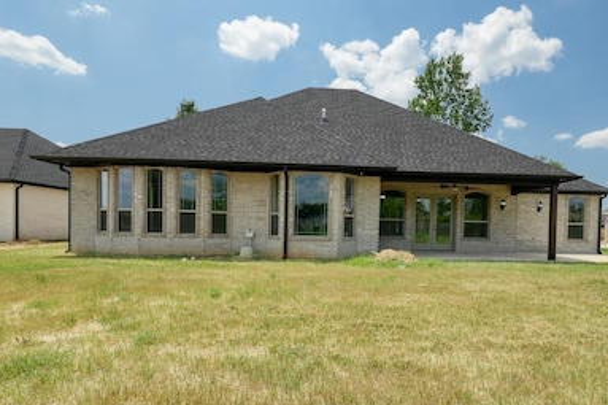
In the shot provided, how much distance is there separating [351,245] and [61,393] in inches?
493

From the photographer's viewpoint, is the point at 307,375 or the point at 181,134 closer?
the point at 307,375

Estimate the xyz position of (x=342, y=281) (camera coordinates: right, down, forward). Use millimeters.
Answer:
(935, 1872, 9345)

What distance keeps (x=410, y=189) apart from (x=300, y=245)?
6529mm

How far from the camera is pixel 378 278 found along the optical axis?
9819 mm

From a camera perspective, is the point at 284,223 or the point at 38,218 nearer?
the point at 284,223

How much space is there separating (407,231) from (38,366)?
16211mm

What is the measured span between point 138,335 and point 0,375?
1.37 metres

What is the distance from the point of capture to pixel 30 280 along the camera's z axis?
9.64m

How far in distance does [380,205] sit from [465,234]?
4.74m

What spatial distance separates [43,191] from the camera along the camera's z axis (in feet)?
80.7

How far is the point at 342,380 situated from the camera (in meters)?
3.55

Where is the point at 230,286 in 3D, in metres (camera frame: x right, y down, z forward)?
(-1.48, 1.80, 8.73)

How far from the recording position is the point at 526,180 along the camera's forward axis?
1554cm

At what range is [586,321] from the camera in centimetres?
554

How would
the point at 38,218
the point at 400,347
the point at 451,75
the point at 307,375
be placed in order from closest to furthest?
the point at 307,375, the point at 400,347, the point at 38,218, the point at 451,75

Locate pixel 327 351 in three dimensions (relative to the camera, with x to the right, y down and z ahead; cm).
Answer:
(28, 167, 441)

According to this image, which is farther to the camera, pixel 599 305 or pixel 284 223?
pixel 284 223

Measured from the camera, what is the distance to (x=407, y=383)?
3.44m

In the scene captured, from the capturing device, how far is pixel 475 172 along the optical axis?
1562 centimetres

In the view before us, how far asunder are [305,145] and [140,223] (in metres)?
6.79

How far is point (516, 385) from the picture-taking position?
3.34 metres

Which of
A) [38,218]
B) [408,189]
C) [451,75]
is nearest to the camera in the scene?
[408,189]
